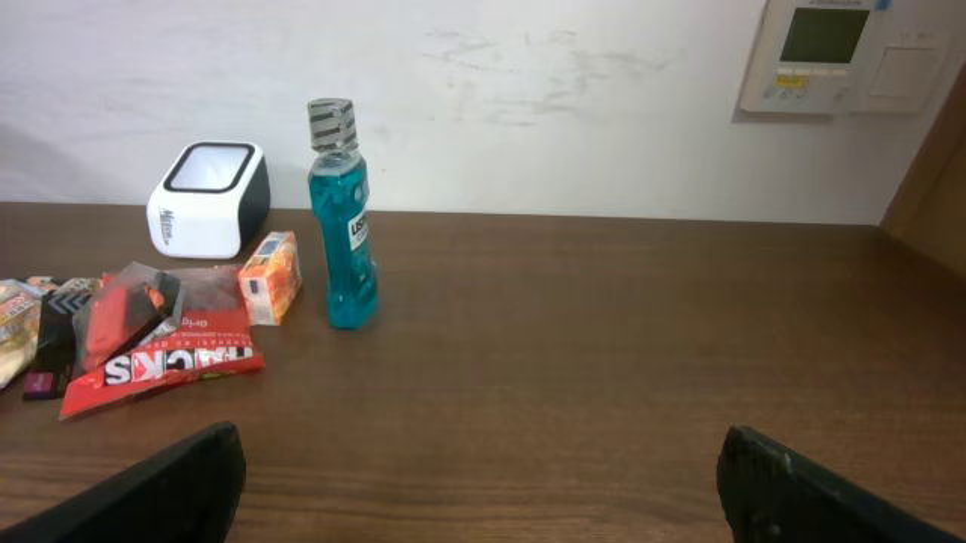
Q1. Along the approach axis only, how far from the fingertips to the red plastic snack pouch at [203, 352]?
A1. 8.2 in

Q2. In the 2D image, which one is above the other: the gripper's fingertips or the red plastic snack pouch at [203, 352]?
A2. the red plastic snack pouch at [203, 352]

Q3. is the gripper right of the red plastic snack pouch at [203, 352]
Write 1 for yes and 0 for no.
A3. 1

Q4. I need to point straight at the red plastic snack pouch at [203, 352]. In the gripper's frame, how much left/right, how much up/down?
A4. 7.5 in to the left, 4.7 in down

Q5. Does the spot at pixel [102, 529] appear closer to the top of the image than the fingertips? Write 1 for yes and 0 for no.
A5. 0

